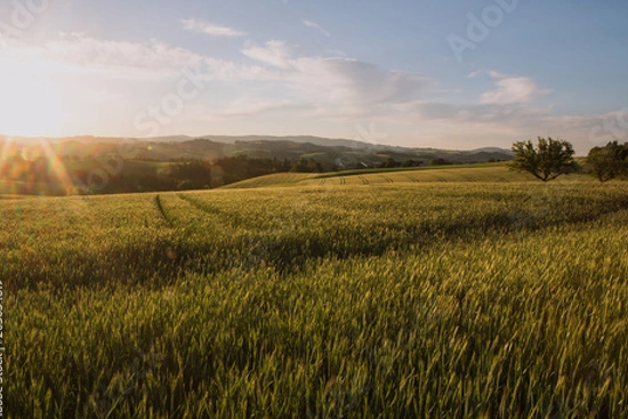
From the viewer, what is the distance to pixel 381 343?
228 cm

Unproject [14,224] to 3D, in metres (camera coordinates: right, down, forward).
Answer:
(-10.81, 0.54, 13.02)

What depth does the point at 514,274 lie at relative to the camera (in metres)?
3.77

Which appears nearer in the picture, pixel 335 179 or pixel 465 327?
pixel 465 327

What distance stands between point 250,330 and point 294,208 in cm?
1417

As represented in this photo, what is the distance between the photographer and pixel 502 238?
843 centimetres

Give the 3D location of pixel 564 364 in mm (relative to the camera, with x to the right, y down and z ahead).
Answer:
(1437, 891, 1983)

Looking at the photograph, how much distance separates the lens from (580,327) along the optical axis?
2234 millimetres

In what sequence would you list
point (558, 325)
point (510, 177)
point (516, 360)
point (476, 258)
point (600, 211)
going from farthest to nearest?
point (510, 177), point (600, 211), point (476, 258), point (558, 325), point (516, 360)

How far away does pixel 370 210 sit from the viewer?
607 inches

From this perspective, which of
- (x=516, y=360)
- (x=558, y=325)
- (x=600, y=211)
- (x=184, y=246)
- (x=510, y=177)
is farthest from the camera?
(x=510, y=177)

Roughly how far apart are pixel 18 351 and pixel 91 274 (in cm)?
436

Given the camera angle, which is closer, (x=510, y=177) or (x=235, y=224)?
(x=235, y=224)

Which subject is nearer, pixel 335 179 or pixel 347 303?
pixel 347 303

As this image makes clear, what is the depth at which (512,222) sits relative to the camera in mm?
13409

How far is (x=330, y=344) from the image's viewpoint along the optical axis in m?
2.24

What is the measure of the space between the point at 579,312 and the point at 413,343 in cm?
144

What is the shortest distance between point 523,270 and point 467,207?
42.1 ft

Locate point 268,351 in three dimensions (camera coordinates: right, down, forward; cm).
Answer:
(-30, 94, 235)

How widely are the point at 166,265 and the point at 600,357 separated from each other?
6768 millimetres

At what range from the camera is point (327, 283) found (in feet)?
12.2

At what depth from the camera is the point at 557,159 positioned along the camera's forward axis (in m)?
49.7

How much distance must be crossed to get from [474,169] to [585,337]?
7341 cm
